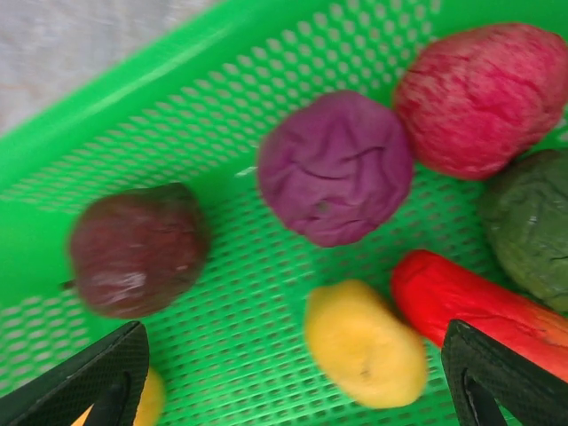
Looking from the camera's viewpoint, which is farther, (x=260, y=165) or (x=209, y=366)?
(x=209, y=366)

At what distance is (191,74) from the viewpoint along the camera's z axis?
0.154 meters

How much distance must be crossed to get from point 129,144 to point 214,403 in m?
0.172

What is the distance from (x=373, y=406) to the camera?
0.528 feet

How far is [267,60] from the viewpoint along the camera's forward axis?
0.163m

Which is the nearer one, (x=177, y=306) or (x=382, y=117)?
(x=382, y=117)

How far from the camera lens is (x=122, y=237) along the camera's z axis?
17.4cm

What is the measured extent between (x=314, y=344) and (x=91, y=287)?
117mm

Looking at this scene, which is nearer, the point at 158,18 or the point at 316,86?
the point at 316,86

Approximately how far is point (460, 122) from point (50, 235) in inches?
9.60

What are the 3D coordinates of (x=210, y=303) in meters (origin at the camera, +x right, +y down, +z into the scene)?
(-0.052, 0.061, 0.235)

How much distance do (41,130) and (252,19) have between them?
0.110m

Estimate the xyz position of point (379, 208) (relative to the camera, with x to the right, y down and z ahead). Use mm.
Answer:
(41, -2, 156)

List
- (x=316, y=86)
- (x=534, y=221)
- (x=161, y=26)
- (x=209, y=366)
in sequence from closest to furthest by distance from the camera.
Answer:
(x=534, y=221)
(x=316, y=86)
(x=209, y=366)
(x=161, y=26)

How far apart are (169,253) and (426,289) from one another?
0.426 ft

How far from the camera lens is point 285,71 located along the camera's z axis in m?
0.171

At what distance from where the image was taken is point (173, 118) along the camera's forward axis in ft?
0.570

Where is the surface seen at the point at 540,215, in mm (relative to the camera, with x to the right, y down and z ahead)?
(103, 1, 140)

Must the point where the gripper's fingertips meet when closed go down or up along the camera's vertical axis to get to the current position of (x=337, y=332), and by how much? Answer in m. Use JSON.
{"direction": "down", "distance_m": 0.022}

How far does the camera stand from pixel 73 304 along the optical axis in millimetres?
240

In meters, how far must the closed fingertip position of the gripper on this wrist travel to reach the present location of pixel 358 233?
0.084

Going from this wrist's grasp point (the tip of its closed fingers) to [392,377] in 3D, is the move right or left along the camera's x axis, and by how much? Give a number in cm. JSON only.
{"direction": "right", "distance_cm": 4.6}

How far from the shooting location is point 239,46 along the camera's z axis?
0.497 feet

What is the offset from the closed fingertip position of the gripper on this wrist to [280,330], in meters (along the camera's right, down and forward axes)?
(-0.007, 0.039, 0.124)

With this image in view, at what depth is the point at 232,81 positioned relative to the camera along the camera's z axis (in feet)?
0.543

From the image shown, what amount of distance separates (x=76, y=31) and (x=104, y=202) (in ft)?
0.646

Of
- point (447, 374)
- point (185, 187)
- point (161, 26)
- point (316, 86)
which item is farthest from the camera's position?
point (161, 26)
